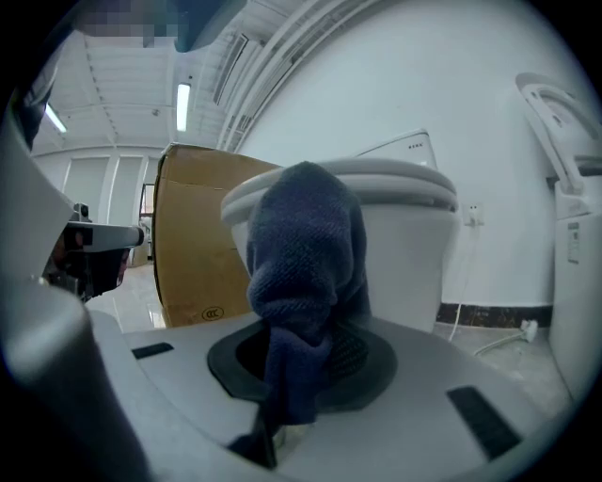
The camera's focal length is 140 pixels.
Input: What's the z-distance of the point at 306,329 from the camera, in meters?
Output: roughly 0.075m
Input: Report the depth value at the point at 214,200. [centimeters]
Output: roughly 35.8cm
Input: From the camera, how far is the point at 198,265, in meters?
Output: roughly 0.326m
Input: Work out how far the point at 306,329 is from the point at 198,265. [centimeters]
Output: roughly 38.2cm
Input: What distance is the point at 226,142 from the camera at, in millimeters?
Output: roughly 2514mm
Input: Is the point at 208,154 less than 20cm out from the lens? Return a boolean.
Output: false
